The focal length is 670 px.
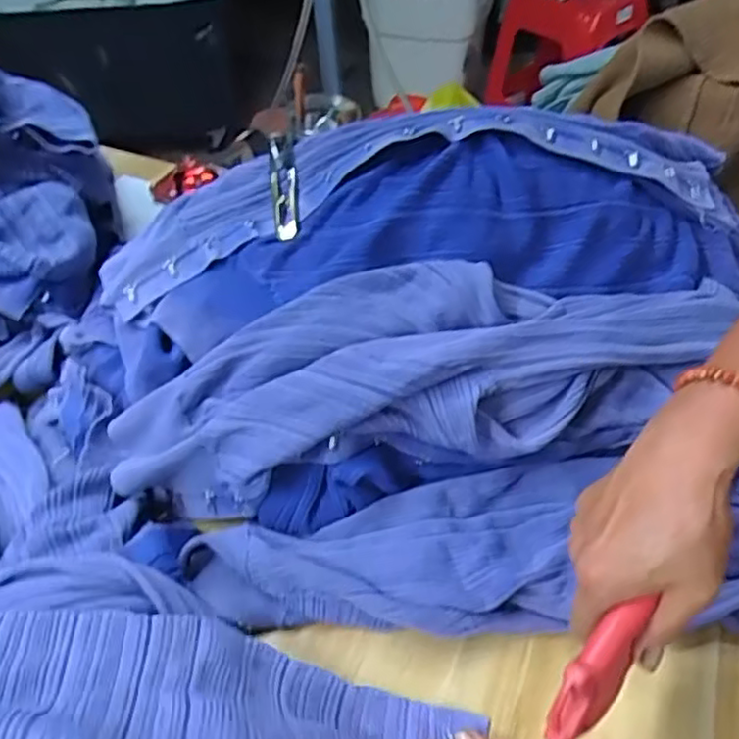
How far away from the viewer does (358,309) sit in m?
0.511

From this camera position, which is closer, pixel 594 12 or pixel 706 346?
pixel 706 346

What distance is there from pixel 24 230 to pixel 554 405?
1.593 ft

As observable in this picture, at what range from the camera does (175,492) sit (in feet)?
1.773

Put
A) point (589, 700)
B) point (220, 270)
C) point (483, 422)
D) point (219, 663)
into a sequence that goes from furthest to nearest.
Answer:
point (220, 270), point (483, 422), point (219, 663), point (589, 700)

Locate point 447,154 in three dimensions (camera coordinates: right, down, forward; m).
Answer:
(0.062, -0.171, 0.537)

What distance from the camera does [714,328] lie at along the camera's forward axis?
52.5cm

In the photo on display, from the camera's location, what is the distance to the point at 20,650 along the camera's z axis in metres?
0.382

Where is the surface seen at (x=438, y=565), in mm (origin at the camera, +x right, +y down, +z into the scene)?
(49, 139, 480)

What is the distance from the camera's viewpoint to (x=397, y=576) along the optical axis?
478 millimetres

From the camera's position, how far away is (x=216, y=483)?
19.98 inches

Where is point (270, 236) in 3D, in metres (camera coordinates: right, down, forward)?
(-0.081, -0.108, 0.548)

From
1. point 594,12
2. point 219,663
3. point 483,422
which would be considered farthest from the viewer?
point 594,12

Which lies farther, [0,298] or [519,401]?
[0,298]

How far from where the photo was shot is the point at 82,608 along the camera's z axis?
408 mm

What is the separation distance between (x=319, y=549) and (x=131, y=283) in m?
0.270

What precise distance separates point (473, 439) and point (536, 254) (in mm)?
166

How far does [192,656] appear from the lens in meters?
0.408

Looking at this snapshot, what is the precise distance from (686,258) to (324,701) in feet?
1.541

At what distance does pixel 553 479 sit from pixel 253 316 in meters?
0.265

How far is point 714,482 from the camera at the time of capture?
0.335 metres

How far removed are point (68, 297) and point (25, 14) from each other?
151.6cm

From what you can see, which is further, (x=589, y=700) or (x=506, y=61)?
(x=506, y=61)
